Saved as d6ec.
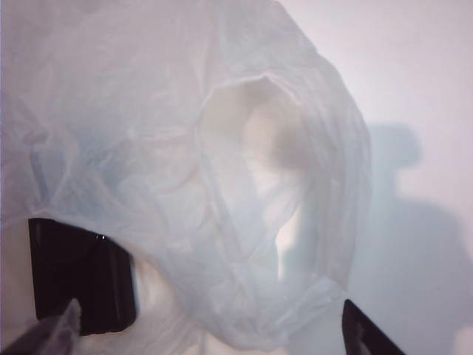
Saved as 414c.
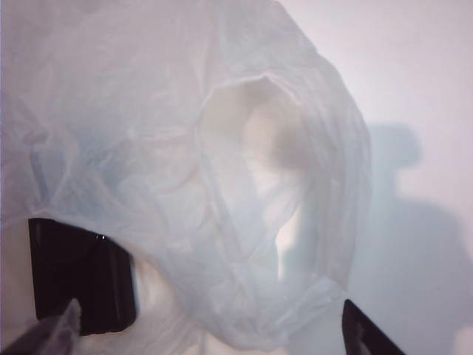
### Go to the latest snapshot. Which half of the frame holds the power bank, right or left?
Left

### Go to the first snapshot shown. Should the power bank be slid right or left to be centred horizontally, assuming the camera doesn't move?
Right

